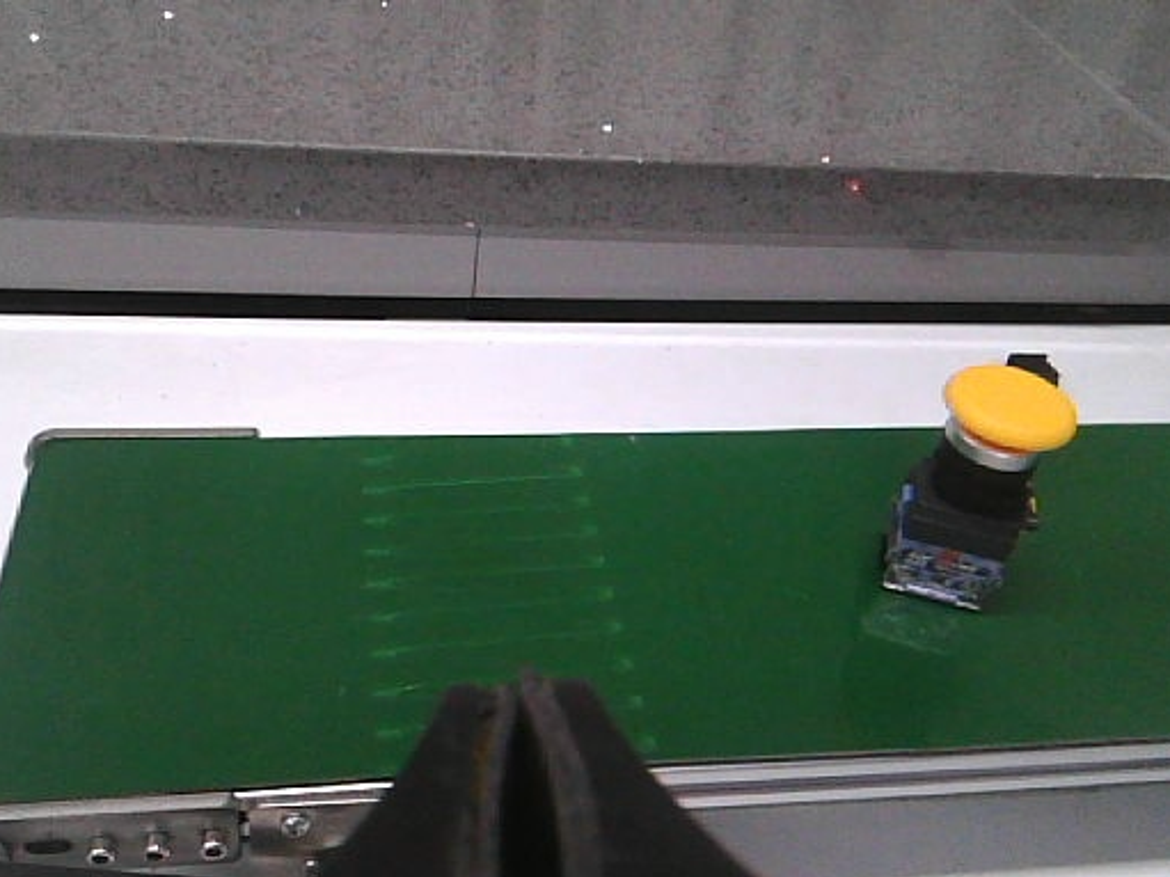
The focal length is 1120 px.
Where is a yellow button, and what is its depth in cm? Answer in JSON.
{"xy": [1006, 406], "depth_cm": 33.8}
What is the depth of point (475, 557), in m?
0.38
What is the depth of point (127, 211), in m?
0.54
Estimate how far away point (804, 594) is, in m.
0.38
